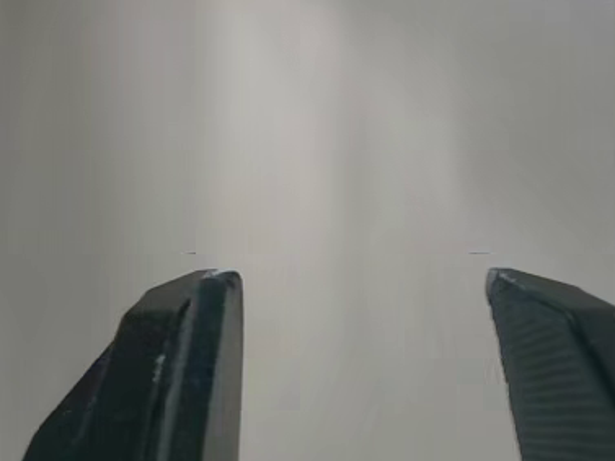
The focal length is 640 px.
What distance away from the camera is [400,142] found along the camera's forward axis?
18.7 centimetres

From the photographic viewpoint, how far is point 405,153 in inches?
7.34

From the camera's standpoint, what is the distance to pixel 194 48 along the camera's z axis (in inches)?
7.65

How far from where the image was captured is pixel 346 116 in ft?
0.62

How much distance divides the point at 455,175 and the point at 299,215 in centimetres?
4.7

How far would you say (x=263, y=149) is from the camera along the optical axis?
0.616 ft

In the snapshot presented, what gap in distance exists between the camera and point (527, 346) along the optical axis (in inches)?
3.44

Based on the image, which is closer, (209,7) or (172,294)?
(172,294)

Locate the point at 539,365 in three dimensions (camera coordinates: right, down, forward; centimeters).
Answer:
(3.0, 1.8, 8.2)

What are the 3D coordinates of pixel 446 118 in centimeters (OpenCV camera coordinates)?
(4.1, -3.3, 18.9)

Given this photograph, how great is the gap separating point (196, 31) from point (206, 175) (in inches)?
1.81

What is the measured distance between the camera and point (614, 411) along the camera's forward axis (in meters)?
0.06

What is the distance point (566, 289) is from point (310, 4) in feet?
0.46

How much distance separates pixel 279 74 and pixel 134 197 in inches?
2.24

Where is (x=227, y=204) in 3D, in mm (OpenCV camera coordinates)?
(-23, -7, 184)

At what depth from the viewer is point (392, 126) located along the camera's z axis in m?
0.19

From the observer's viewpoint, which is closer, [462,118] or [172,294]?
[172,294]

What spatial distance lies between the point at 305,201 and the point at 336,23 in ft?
0.19

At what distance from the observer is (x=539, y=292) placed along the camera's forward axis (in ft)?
0.28

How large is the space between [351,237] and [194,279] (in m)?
0.10
